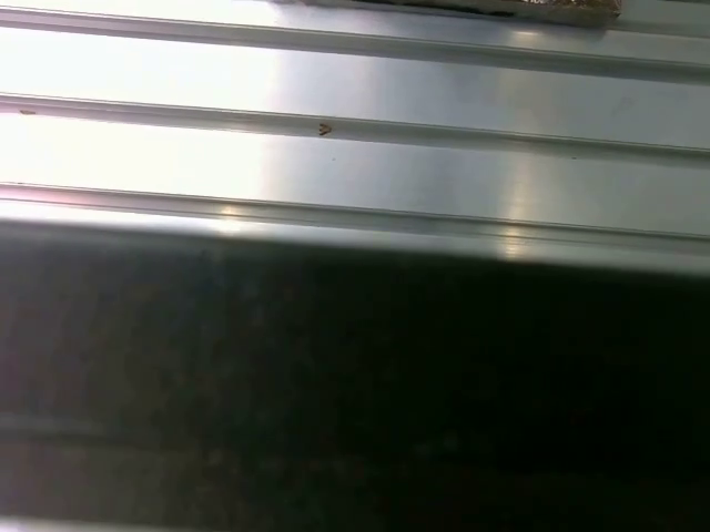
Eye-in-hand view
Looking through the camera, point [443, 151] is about 20 cm away.
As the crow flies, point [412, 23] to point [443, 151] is 6 cm.
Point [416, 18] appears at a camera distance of 20 cm.
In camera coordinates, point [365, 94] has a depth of 20 cm.
